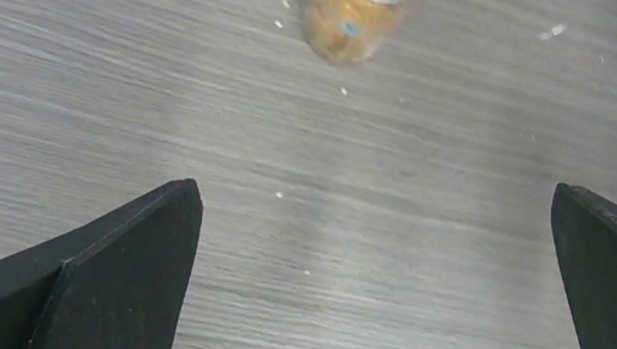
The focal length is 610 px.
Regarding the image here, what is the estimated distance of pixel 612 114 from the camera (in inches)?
15.55

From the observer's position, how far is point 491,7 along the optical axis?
0.391 meters

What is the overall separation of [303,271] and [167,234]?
0.212 meters

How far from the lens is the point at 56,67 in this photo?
335 mm

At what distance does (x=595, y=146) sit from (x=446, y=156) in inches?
4.35

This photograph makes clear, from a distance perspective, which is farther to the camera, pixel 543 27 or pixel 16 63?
pixel 543 27

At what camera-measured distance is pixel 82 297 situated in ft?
0.326

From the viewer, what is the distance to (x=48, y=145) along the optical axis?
329mm

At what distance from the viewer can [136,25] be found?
0.346 metres

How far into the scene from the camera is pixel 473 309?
1.168 feet

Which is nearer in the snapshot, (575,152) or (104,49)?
(104,49)

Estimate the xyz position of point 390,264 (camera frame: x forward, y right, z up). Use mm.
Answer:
(351, 48, -51)

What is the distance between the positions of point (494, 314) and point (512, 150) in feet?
0.336

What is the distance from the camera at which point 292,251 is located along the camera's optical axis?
1.123 feet

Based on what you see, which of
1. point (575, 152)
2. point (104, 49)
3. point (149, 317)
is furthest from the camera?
point (575, 152)

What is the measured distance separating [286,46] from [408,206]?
120 millimetres

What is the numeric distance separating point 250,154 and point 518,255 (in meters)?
0.174

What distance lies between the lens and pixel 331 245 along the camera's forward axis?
1.137 feet

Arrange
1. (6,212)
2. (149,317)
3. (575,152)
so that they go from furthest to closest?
(575,152)
(6,212)
(149,317)

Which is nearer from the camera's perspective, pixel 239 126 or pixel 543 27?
pixel 239 126

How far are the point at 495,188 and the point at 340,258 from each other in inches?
4.28

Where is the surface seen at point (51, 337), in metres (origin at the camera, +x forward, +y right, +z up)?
(0.091, -0.035, -0.022)

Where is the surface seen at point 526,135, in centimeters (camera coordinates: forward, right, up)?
(38.1, 14.3, 2.5)
